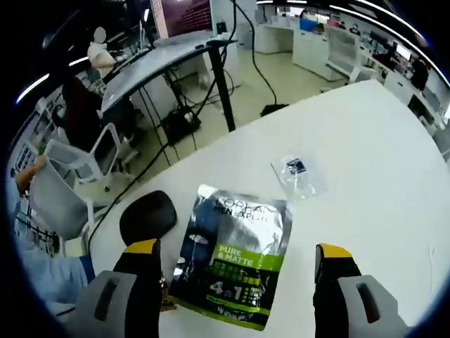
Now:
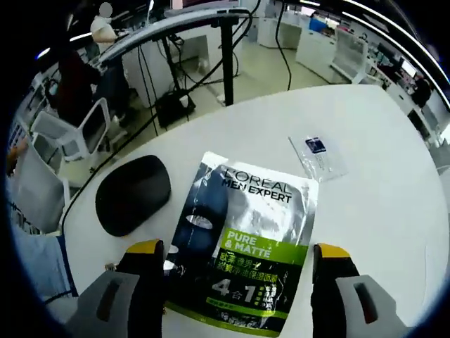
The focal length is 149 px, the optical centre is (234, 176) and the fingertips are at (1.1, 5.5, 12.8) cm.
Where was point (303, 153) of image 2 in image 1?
[283, 176]
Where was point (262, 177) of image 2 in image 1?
[245, 203]
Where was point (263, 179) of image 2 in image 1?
[246, 204]
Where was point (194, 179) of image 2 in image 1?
[193, 207]
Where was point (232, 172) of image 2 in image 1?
[221, 200]
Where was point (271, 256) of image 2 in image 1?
[253, 264]
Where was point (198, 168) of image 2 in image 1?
[196, 198]
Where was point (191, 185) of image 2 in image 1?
[191, 212]
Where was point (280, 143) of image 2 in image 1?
[262, 169]
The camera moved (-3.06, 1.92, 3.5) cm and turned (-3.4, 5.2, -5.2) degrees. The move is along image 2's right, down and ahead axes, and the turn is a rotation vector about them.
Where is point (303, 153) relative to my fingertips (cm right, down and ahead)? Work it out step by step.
In image 1: (283, 176)
Lens distortion: too large to triangulate
Depth by eye ≈ 15.1 cm
Right of the camera ≈ 7.6 cm
Down from the camera ≈ -2.5 cm
From the fingertips = (right, down, depth) - fingertips = (7.6, -2.5, 15.1) - (1.1, 5.5, 12.8) = (6.5, -8.0, 2.3) cm
Between the fingers? no
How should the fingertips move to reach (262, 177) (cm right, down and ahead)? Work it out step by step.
In image 1: (245, 203)
Lens distortion: small
Without the rotation = (245, 203) rotated by (3.4, -5.2, 5.2) degrees = (229, 194)
Shift in x = 229 - 262 = -33 px
Pixels from centre = 229 - 234 = -5 px
Depth = (focal length · move right - pixels from centre · move ahead) / shift = (149 · (-3.06) - (-5) · 3.5) / (-33) = (-455.94 - (-17.5)) / (-33) = -438.44 / (-33) = 13.3 cm
Right of the camera = (x - centre x) · depth / focal length = (262 - 234) · 13.3 / 149 = 2.5 cm
Down from the camera = (y - centre y) · depth / focal length = (177 - 176) · 13.3 / 149 = 0.1 cm
From the fingertips = (right, down, depth) - fingertips = (2.5, 0.1, 13.3) - (1.1, 5.5, 12.8) = (1.4, -5.4, 0.5) cm
Between the fingers? no
